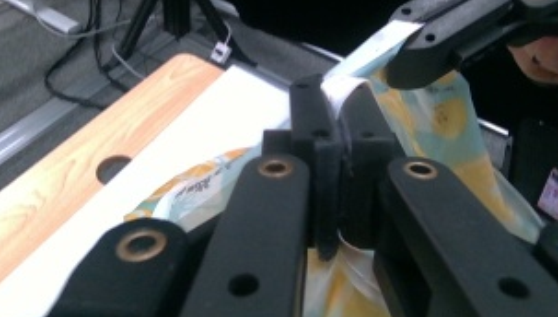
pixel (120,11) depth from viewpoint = 169.4 cm.
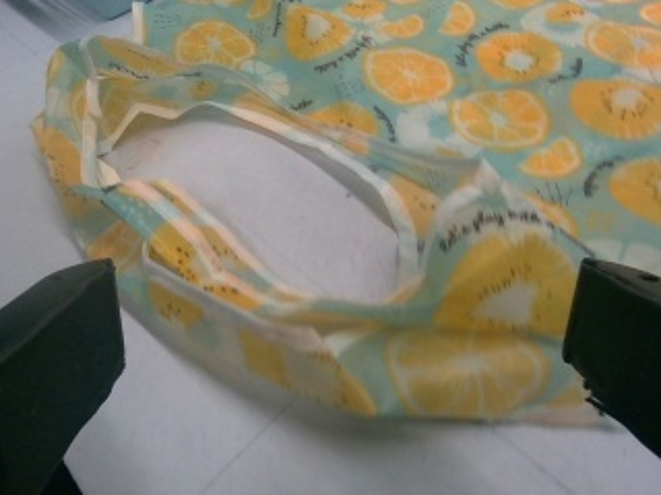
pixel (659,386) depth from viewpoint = 7.3 cm.
